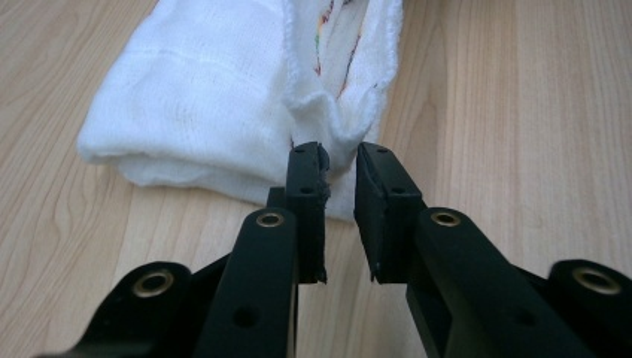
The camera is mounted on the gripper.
### Which object has the greater depth, the point at 298,117 or the cloth at pixel 201,97? Don't guess: give "N/A" if it isn't shown.
the cloth at pixel 201,97

### If I drew a straight line from the point at 115,276 to the point at 462,191, how long would it be?
15.0 cm

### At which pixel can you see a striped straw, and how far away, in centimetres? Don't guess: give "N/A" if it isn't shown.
N/A

